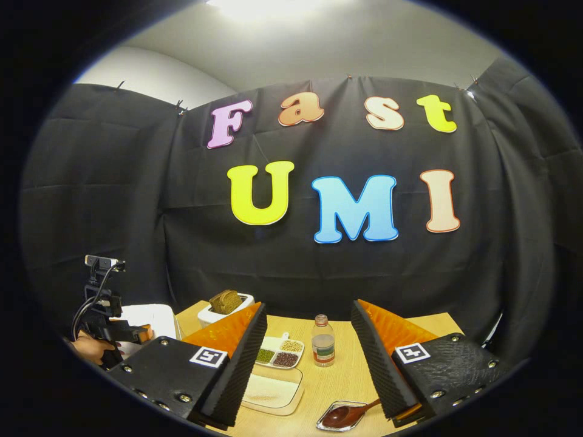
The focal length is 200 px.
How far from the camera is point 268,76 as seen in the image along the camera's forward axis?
77.70 inches

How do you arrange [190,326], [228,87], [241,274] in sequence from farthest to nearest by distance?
[228,87], [241,274], [190,326]

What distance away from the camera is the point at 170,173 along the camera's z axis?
101.9 centimetres

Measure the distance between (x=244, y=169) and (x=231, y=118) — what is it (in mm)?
390

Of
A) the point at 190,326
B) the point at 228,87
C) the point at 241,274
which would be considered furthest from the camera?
the point at 228,87

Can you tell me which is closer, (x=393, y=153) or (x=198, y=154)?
(x=393, y=153)

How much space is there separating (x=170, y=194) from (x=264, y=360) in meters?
1.074

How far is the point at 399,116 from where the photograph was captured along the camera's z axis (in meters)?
0.692

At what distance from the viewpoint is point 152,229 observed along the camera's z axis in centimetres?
97.2

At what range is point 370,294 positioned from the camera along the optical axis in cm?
69.1

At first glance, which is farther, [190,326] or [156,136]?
[156,136]

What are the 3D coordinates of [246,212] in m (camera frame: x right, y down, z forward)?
(-0.203, -0.033, 0.860)

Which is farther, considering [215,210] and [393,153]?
[215,210]

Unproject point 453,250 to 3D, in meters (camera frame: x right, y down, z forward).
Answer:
(0.658, 0.146, 0.584)

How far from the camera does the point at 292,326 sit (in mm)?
626

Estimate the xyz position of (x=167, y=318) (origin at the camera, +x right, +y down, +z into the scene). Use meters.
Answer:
(-0.374, 0.328, 0.419)

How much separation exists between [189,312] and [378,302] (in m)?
0.842

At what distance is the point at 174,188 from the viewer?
99.9 centimetres

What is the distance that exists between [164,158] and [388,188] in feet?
4.284

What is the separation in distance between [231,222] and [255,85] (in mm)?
2542

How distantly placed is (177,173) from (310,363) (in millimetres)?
1213

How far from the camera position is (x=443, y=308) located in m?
0.570

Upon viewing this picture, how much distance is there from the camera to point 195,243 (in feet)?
3.062
